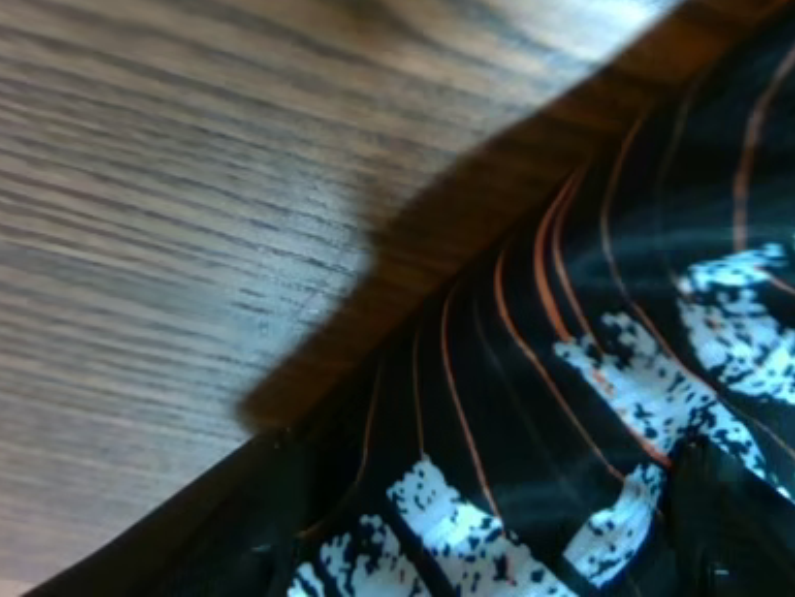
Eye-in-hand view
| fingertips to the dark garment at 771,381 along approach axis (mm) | 9 |
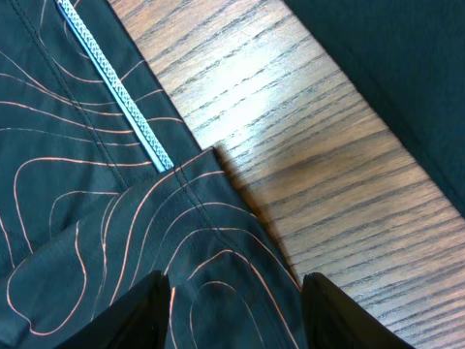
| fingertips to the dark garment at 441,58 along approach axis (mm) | 58 |
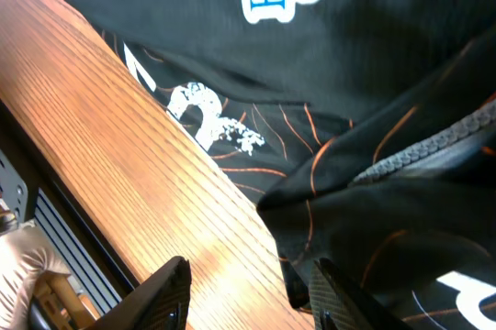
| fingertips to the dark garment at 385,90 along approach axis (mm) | 10 |
